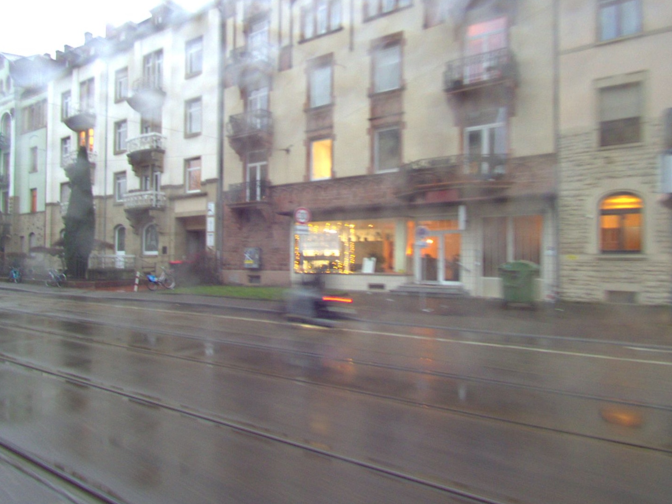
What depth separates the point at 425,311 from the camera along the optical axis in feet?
47.7

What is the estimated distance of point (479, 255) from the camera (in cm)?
1867

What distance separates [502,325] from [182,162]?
70.1 feet

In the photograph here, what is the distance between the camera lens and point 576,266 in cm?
1678

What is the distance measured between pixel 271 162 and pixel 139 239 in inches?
441

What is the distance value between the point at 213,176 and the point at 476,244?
14648mm

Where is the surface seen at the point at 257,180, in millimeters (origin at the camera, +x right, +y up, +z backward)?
(-4215, 3692, -24448)

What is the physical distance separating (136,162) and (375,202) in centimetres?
1699

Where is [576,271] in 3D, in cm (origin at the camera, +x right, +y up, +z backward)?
(808, -63, -1677)

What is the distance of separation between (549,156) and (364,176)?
23.6 ft

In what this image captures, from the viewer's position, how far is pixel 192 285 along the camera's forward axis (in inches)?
911

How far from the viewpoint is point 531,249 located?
1777 cm

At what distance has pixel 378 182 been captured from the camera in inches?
810

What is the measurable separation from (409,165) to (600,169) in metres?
6.53

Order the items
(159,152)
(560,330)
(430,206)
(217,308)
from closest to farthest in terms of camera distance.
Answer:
(560,330), (217,308), (430,206), (159,152)

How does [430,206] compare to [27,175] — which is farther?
[27,175]

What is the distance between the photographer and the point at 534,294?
14.3 m

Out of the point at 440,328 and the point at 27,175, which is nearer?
the point at 440,328

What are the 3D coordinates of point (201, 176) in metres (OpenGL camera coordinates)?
(-8.73, 4.76, -29.35)

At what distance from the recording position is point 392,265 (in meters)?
24.7

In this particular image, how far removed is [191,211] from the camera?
26.5 meters

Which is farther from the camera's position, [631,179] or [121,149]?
[121,149]

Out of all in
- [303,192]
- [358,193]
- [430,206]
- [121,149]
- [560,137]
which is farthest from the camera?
[121,149]
